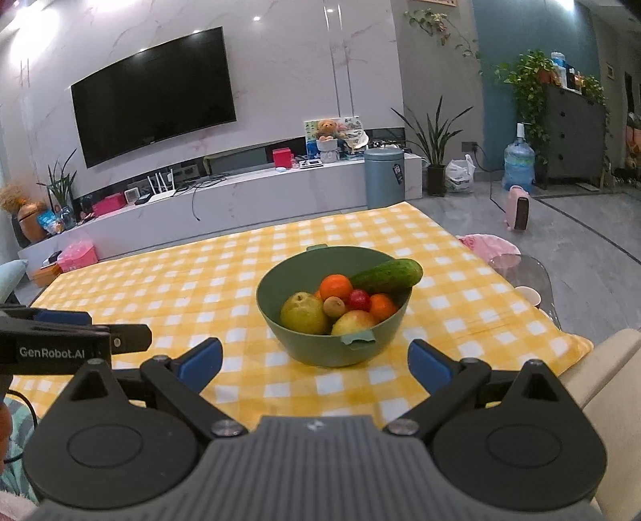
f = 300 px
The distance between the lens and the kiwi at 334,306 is 0.36 m.
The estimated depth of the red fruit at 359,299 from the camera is 0.37 m.
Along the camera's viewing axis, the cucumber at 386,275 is 0.35 m out.
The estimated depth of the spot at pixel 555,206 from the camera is 1.73 m.
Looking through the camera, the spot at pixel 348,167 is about 1.86 m away.
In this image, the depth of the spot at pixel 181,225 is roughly 1.88 m.
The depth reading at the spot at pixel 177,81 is 1.55 m.
